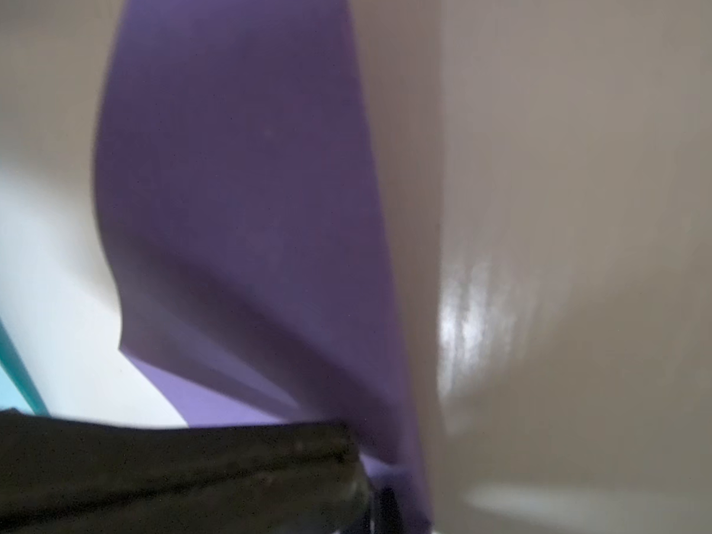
the spot at (x=505, y=352)–the spot at (x=490, y=392) distance (mm): 8
Euclidean the spot at (x=487, y=446)–the spot at (x=569, y=379) (mm): 20
the spot at (x=487, y=446) camera distance (mm): 71
